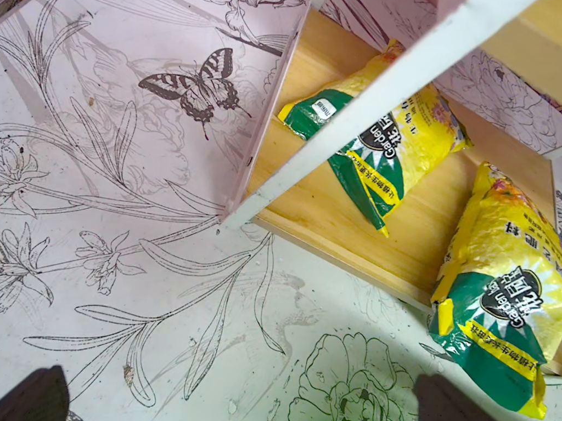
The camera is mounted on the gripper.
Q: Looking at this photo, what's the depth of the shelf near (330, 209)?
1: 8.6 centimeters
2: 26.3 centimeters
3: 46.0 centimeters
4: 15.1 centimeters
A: 2: 26.3 centimeters
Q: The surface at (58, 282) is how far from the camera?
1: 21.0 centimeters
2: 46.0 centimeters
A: 1: 21.0 centimeters
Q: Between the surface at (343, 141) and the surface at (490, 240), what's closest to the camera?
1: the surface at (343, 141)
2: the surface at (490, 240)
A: 1: the surface at (343, 141)
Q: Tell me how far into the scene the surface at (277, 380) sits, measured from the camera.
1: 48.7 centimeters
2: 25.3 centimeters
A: 2: 25.3 centimeters
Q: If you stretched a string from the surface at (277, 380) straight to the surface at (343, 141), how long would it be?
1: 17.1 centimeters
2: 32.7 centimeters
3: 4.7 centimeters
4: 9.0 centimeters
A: 1: 17.1 centimeters
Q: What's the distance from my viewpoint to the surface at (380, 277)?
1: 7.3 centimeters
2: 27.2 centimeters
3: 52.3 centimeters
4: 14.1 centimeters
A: 2: 27.2 centimeters
